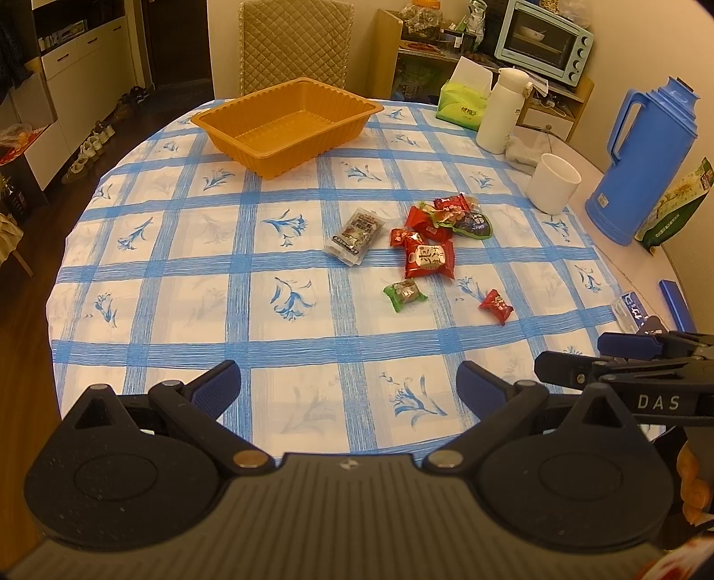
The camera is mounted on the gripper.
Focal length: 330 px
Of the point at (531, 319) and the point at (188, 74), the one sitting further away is the point at (188, 74).
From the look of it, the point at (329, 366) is 315mm from the camera.
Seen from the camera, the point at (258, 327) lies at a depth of 332mm.
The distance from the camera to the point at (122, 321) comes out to 314mm.
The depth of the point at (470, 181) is 529mm.
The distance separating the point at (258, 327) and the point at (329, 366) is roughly 84mm.
